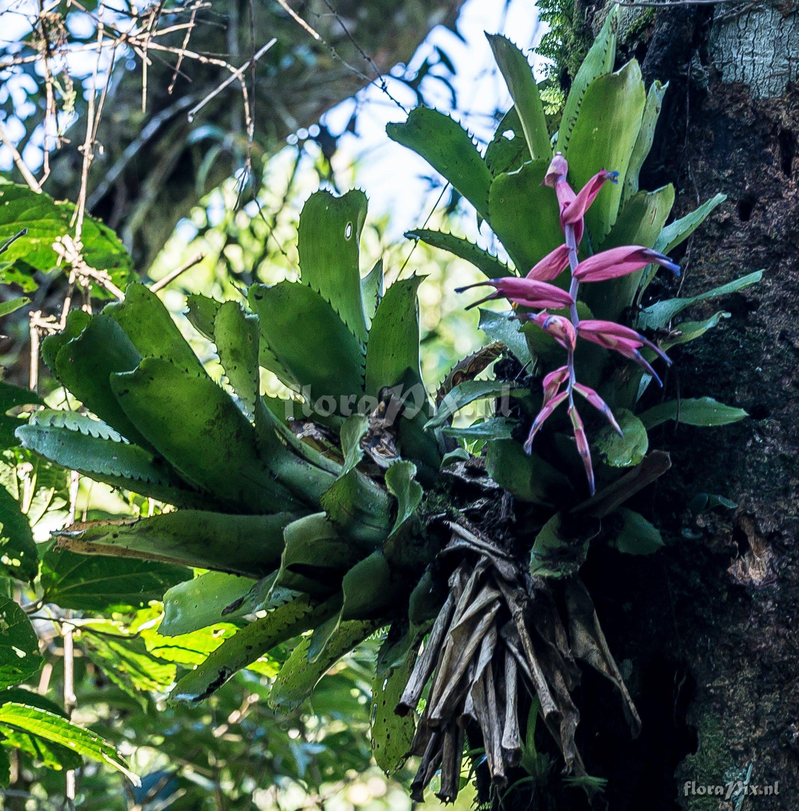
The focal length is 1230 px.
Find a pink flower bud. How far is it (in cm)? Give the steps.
Pixel: (524, 293)
Edge pixels: (457, 288), (573, 298)
Span in the image = √((573 − 457)² + (298 − 288)²) = 116 px
Real span ≈ 6.7 cm
Distance = focal length × real span ÷ span in the image = 1230 × 6.7 ÷ 116 = 71.0 cm
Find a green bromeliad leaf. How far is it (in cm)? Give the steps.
Pixel: (189, 540)
Edge pixels: (59, 535), (281, 543)
Span in the image = √((281 − 59)² + (543 − 535)²) = 222 px
Real span ≈ 14.4 cm
Distance = focal length × real span ÷ span in the image = 1230 × 14.4 ÷ 222 = 79.8 cm
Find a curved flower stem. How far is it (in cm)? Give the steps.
Pixel: (573, 308)
Edge pixels: (571, 225), (571, 406)
Span in the image = 406 − 225 = 181 px
Real span ≈ 10.4 cm
Distance = focal length × real span ÷ span in the image = 1230 × 10.4 ÷ 181 = 70.7 cm
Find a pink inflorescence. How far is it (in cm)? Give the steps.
Pixel: (561, 298)
Edge pixels: (558, 152), (592, 493)
Span in the image = √((592 − 558)² + (493 − 152)²) = 343 px
Real span ≈ 19.7 cm
Distance = focal length × real span ÷ span in the image = 1230 × 19.7 ÷ 343 = 70.6 cm
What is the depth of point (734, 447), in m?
0.797
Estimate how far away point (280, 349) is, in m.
0.869
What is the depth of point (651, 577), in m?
0.790
